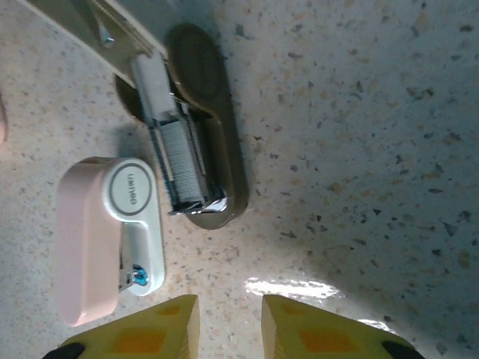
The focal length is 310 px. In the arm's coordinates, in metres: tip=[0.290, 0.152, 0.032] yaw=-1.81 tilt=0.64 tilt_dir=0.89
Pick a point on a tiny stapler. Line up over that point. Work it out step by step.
Tiny stapler: at (161, 56)
Where the gripper would land: (267, 278)
Offset right in the picture ≈ -0.022 m
Offset up in the picture ≈ 0.074 m
Picture right, in the arm's axes = (cos(yaw), sin(yaw)) = (cos(-1.81), sin(-1.81)) = (-0.237, -0.972)
Picture up, in the arm's axes = (-sin(yaw), cos(yaw)) = (0.972, -0.237)
Move = offset right × picture right + offset up × picture up = -0.022 × (-0.237, -0.972) + 0.074 × (0.972, -0.237) = (0.077, 0.004) m
Goal = tip + move = (0.290, 0.152) + (0.077, 0.004) = (0.367, 0.156) m
Length of the move = √(0.077² + 0.004²) = 0.077 m
Already lined up (within 0.02 m)? 0.077 ≥ 0.02, so no
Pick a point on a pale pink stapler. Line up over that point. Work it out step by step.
Pale pink stapler: at (110, 254)
Where the gripper would land: (267, 278)
Offset right in the picture ≈ -0.056 m
Offset up in the picture ≈ 0.005 m
Picture right, in the arm's axes = (cos(yaw), sin(yaw)) = (cos(-1.81), sin(-1.81)) = (-0.237, -0.972)
Picture up, in the arm's axes = (-sin(yaw), cos(yaw)) = (0.972, -0.237)
Move = offset right × picture right + offset up × picture up = -0.056 × (-0.237, -0.972) + 0.005 × (0.972, -0.237) = (0.018, 0.053) m
Goal = tip + move = (0.290, 0.152) + (0.018, 0.053) = (0.308, 0.205) m
Length of the move = √(0.018² + 0.053²) = 0.056 m
Already lined up (within 0.02 m)? 0.056 ≥ 0.02, so no
